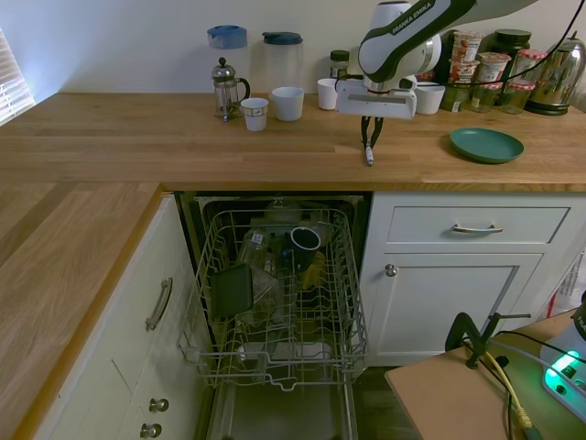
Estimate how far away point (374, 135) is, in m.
0.959
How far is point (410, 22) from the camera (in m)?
0.627
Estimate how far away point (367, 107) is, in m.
0.908
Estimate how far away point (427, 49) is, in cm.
72.1
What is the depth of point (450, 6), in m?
0.569
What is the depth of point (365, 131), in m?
0.956
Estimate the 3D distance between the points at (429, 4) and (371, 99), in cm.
31.0
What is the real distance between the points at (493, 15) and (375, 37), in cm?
19.9
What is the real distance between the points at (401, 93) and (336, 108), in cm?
16.0
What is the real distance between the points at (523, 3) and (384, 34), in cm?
22.0
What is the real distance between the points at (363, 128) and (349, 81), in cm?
12.8
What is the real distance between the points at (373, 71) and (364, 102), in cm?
18.5
